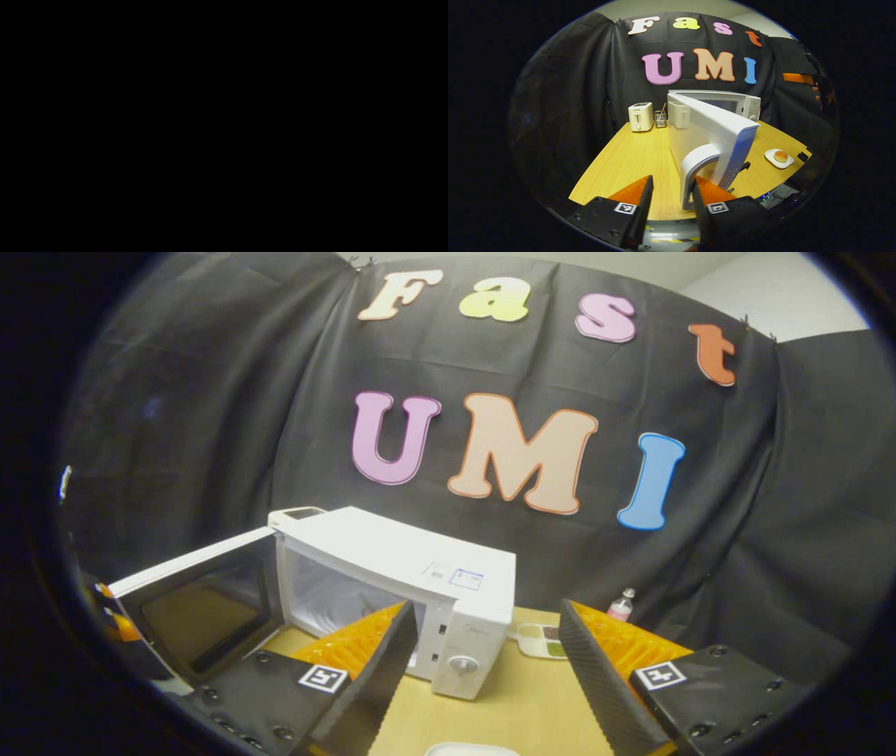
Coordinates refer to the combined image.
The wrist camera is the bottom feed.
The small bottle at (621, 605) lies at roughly 23.9 inches from the camera.
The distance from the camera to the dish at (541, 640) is 24.3 inches.
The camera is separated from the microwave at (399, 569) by 17.6 inches.
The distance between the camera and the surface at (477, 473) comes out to 30.8 inches.
